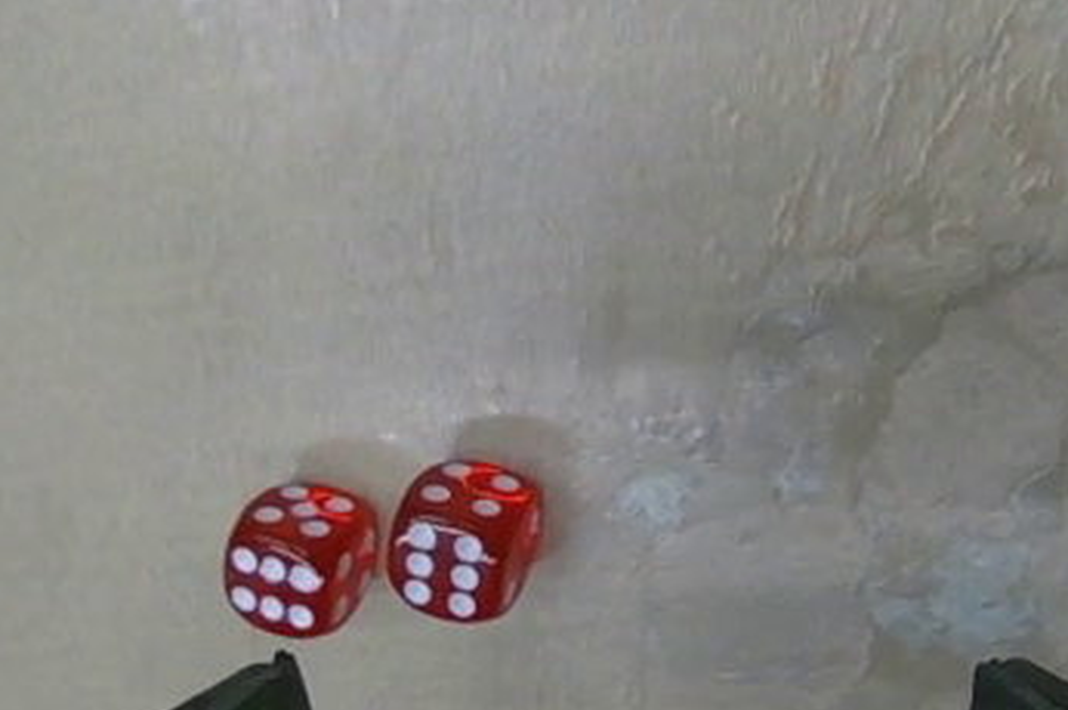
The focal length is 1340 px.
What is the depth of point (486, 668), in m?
0.215
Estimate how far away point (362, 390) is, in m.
0.203
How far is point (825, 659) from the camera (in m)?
0.199
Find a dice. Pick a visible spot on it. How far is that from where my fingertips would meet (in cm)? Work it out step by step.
Where the fingertips would meet: pixel (638, 687), depth: about 14.6 cm
Dice: pixel (467, 526), depth: about 18.7 cm
Forward = object depth - fingertip depth = 18.7 - 14.6 = 4.1 cm
Right of the fingertips: about -2.4 cm
Down from the fingertips: about -1.2 cm
Distance = sqrt(forward^2 + right^2 + down^2) = sqrt(4.1^2 + (-2.4)^2 + (-1.2)^2) = 4.9 cm
